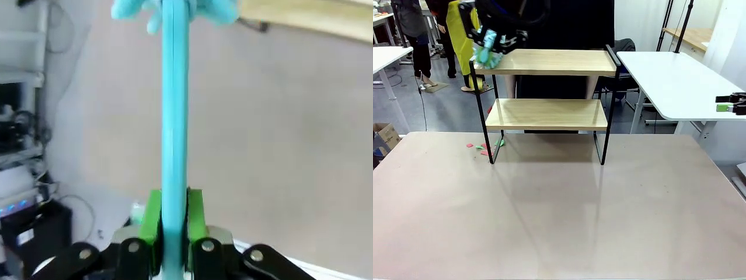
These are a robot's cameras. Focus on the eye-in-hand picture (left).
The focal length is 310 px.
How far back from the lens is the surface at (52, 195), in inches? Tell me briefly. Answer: Close to 86.4 inches.
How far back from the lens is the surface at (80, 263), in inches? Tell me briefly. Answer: About 3.9 inches from the camera.
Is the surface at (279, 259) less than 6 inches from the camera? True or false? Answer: True
